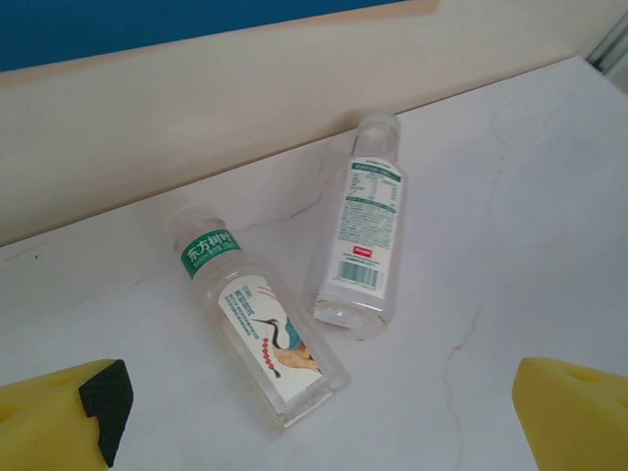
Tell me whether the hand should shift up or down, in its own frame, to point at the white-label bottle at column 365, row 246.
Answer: down
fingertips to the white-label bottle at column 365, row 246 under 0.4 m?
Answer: yes
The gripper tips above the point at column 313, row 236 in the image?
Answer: no
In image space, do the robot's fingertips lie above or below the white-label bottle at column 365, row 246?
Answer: below
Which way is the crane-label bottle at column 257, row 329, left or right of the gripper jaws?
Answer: left
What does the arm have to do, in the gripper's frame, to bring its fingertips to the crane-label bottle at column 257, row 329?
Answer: 0.036 m to the left, 0.075 m down and 0.110 m forward
